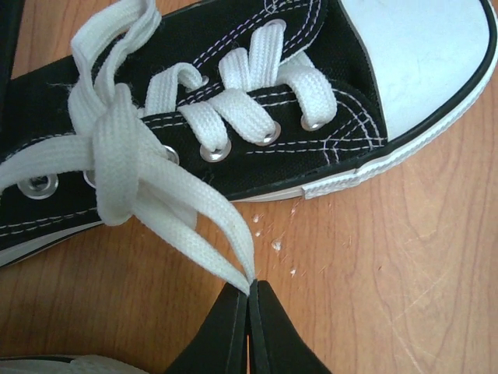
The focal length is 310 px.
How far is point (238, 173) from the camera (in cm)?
10.0
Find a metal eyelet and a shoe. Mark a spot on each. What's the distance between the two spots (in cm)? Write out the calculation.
Metal eyelet: pixel (36, 188), depth ≈ 9.1 cm
Shoe: pixel (277, 99), depth ≈ 9.0 cm
Gap in the image plane ≈ 7.7 cm
Depth gap = 9.1 − 9.0 = 0.1 cm
Straight-line distance = √(gap in the image plane² + depth gap²) = √(7.7² + 0.1²) = 7.7 cm
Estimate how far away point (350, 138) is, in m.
0.099
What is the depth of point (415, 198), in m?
0.133
